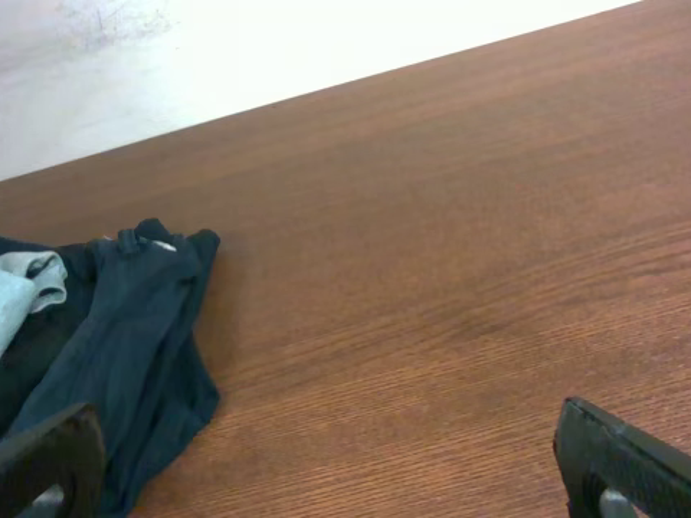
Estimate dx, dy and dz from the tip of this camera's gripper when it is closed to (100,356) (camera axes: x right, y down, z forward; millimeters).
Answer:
(-122, 16, 139)

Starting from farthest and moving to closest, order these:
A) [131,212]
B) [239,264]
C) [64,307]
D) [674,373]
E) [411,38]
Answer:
[411,38]
[131,212]
[239,264]
[64,307]
[674,373]

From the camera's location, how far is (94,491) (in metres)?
0.092

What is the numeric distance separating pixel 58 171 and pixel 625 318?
0.614 m

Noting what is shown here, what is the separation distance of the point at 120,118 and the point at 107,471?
0.479 meters

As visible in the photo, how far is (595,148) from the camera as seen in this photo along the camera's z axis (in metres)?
0.389

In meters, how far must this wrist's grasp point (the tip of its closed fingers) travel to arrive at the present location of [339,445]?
0.163

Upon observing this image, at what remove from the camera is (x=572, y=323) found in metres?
0.273

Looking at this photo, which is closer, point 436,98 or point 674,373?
point 674,373

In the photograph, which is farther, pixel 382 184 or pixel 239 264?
pixel 382 184

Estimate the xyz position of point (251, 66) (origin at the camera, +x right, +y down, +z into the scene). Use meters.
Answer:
(-0.115, -0.233, 0.562)

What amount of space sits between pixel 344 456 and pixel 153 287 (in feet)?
0.490

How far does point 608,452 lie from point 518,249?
0.843 ft

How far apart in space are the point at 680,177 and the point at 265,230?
31.8cm

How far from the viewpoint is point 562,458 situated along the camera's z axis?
95 millimetres

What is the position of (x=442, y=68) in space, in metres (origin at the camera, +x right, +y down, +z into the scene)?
(0.117, -0.231, 0.567)

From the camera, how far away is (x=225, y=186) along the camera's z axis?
46.0cm

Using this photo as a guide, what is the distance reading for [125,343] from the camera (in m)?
0.246

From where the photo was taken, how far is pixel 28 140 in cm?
56.3

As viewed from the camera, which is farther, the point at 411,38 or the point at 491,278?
the point at 411,38

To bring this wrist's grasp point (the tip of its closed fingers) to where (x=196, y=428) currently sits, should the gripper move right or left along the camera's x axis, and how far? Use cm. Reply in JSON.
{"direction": "left", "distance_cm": 7.9}

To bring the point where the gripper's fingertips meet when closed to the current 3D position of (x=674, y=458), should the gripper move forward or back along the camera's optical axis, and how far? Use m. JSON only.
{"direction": "back", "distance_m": 0.026}

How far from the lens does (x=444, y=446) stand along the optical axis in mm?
234

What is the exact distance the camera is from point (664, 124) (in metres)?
0.395

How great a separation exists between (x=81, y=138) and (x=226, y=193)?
266 millimetres

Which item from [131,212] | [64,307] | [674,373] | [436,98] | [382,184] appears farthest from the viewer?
[436,98]

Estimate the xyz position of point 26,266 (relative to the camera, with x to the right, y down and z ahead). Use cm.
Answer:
(-21.0, 0.5, 30.0)
